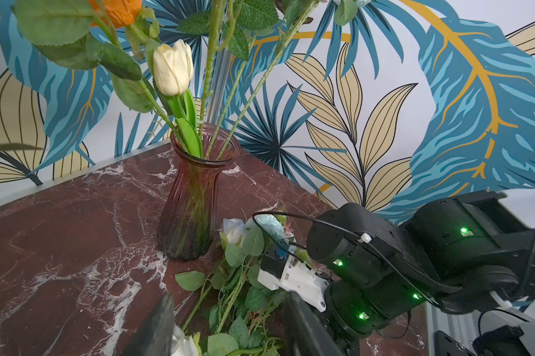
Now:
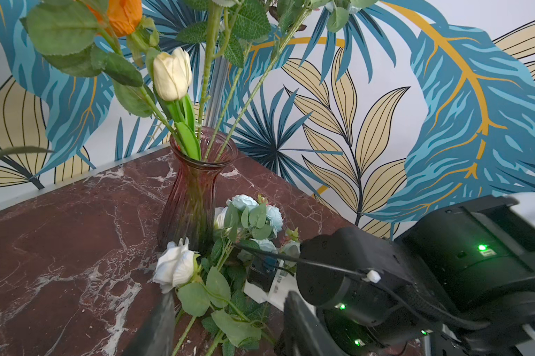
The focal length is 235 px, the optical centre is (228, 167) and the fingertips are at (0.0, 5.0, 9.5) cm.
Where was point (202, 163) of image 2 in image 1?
[203, 161]
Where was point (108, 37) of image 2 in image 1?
[105, 26]
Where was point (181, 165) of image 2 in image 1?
[182, 162]
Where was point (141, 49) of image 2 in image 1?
[141, 41]
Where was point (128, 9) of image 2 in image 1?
out of view
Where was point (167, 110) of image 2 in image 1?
[168, 106]
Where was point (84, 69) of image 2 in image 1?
[80, 61]
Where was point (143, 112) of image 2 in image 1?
[142, 107]
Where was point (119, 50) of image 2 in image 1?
[116, 42]
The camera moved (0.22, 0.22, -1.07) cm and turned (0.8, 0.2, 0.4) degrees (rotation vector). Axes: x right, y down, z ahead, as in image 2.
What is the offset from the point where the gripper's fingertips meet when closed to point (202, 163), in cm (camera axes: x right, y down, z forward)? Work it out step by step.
Match in image 1: (203, 161)
Lens distortion: small
Corrected for the turn = (203, 161) rotated by (-0.8, -0.2, -0.4) degrees = (202, 164)
Shift in y = 164 - 163 = 1 px, too small to triangulate
Depth by eye ≈ 30.7 cm
Right of the camera = (x - centre x) · depth / focal length = (202 - 228) · 30.7 / 235 = -3.4 cm
Down from the camera = (y - centre y) · depth / focal length = (163 - 167) · 30.7 / 235 = -0.5 cm
From the fingertips = (right, down, depth) - fingertips = (-3.4, -0.5, 30.7) - (0.0, 5.0, 9.5) = (-3.4, -5.5, 21.2) cm
Between the fingers? no
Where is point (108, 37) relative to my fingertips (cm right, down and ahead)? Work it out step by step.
Match in image 1: (105, 26)
Lens distortion: small
Corrected for the turn = (105, 26) rotated by (-0.8, -0.2, -0.4) degrees = (104, 31)
Shift in y = 31 - 37 = -6 px, too small to triangulate
Depth by eye ≈ 18.5 cm
Right of the camera ≈ -9.5 cm
Down from the camera ≈ -9.7 cm
From the fingertips = (right, down, depth) - fingertips = (-9.5, -9.7, 18.5) - (0.0, 5.0, 9.5) = (-9.5, -14.7, 9.0) cm
Between the fingers? no
